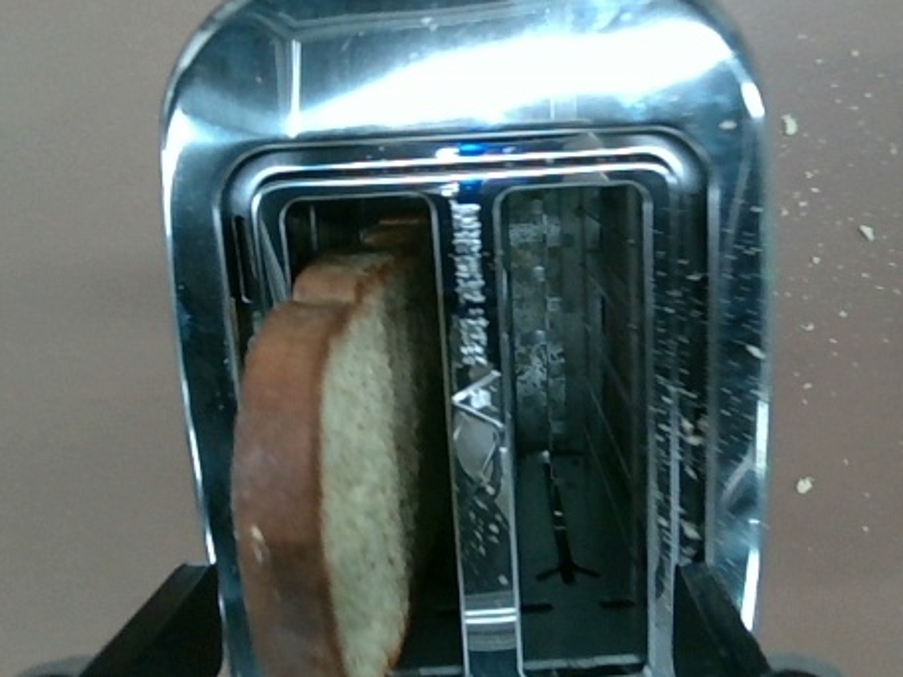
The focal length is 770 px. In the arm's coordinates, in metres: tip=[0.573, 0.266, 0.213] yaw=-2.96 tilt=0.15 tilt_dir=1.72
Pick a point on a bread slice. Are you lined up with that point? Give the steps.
Bread slice: at (339, 478)
Where the gripper would land: (458, 492)
Offset right in the picture ~ -0.022 m
Offset up in the picture ~ 0.022 m
Picture right, in the arm's axes = (cos(yaw), sin(yaw)) = (cos(-2.96), sin(-2.96)) = (-0.984, -0.181)
Picture up, in the arm's axes = (-sin(yaw), cos(yaw)) = (0.181, -0.984)
Move = offset right * picture right + offset up * picture up = -0.022 * (-0.984, -0.181) + 0.022 * (0.181, -0.984) = (0.026, -0.018) m
New position = tip + move = (0.573, 0.266) + (0.026, -0.018) = (0.599, 0.248) m
Distance to move = sqrt(0.026**2 + (-0.018)**2) = 0.032 m
Lined up (within 0.02 m)? 0.032 >= 0.02, so no
